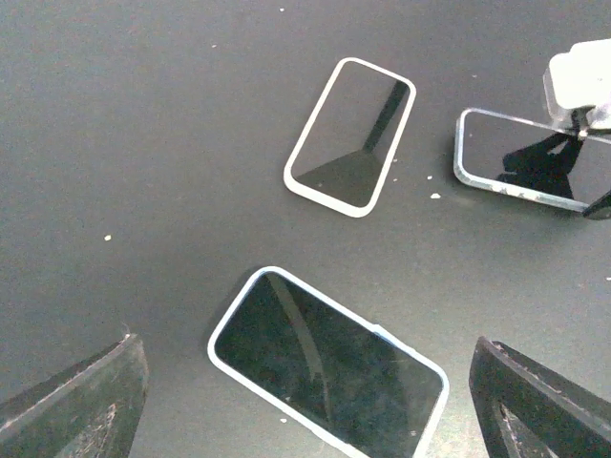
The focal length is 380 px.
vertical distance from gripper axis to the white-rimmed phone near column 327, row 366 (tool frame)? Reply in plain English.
Jog 4.5 inches down.
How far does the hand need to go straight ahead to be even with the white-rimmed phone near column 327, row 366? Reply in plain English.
4.4 inches in the pointing direction.
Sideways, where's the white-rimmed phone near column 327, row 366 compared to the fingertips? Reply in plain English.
It's 0.5 inches right.
